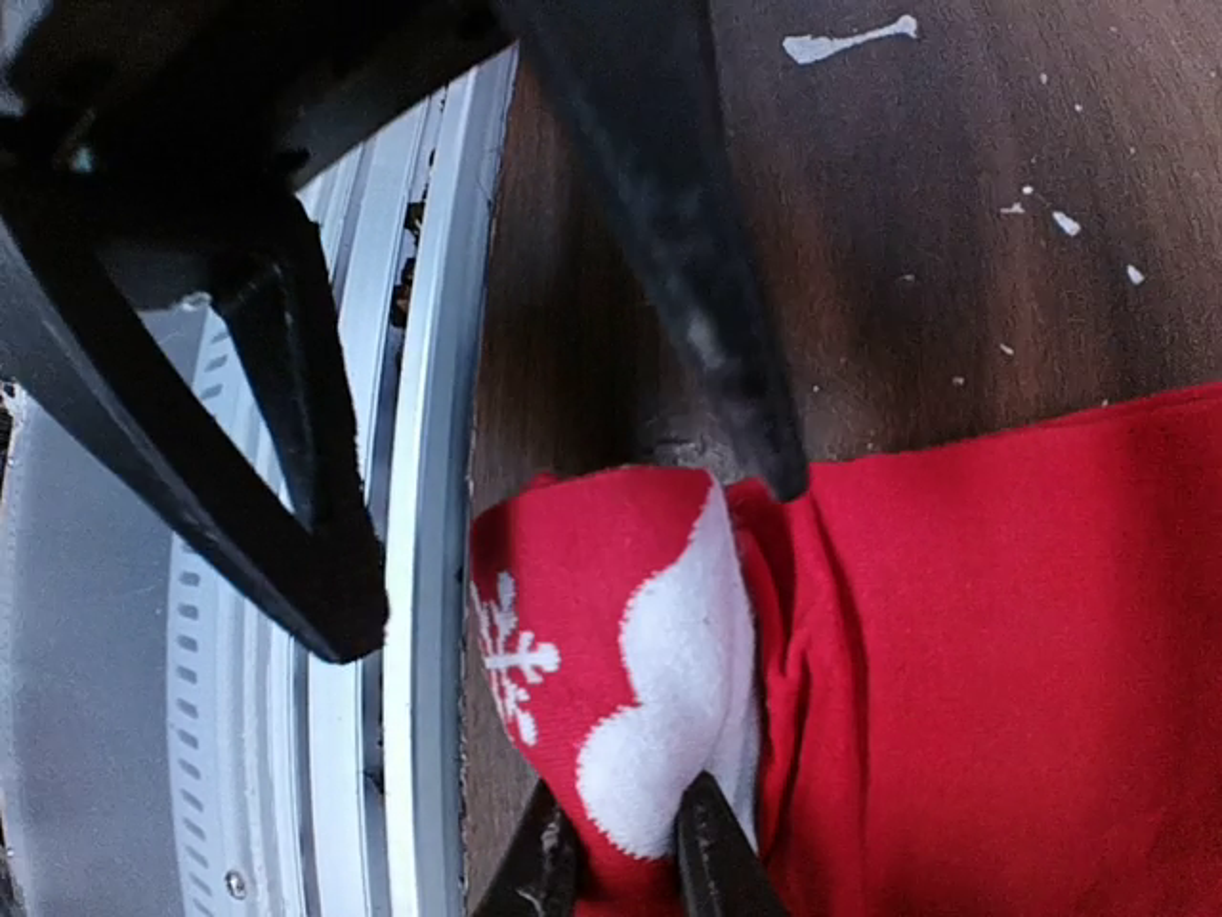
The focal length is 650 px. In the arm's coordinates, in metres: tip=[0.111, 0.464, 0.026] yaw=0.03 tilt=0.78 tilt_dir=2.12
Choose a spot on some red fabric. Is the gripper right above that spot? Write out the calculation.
Red fabric: pixel (990, 612)
Spot straight below the gripper: (666, 781)
Error right in the image: about 0.055 m
Error up in the image: about 0.027 m
Image right, in the arm's axes = (cos(yaw), sin(yaw)) = (cos(0.03), sin(0.03)) = (1.000, 0.030)
Image up, in the arm's axes = (-sin(yaw), cos(yaw)) = (-0.030, 1.000)
Move = error right * image right + error up * image up = 0.055 * (1.000, 0.030) + 0.027 * (-0.030, 1.000) = (0.054, 0.029) m
Target = tip + move = (0.111, 0.464) + (0.054, 0.029) = (0.165, 0.493) m
Distance to move = sqrt(0.054^2 + 0.029^2) = 0.061 m
Lined up (within 0.02 m)? 0.061 >= 0.02, so no
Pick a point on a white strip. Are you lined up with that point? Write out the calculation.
White strip: pixel (426, 533)
Spot straight below the gripper: (666, 781)
Error right in the image: about -0.060 m
Error up in the image: about 0.050 m
Image right, in the arm's axes = (cos(yaw), sin(yaw)) = (cos(0.03), sin(0.03)) = (1.000, 0.030)
Image up, in the arm's axes = (-sin(yaw), cos(yaw)) = (-0.030, 1.000)
Move = error right * image right + error up * image up = -0.060 * (1.000, 0.030) + 0.050 * (-0.030, 1.000) = (-0.061, 0.048) m
Target = tip + move = (0.111, 0.464) + (-0.061, 0.048) = (0.050, 0.512) m
Distance to move = sqrt((-0.061)^2 + 0.048^2) = 0.078 m
Lined up (within 0.02 m)? 0.078 >= 0.02, so no
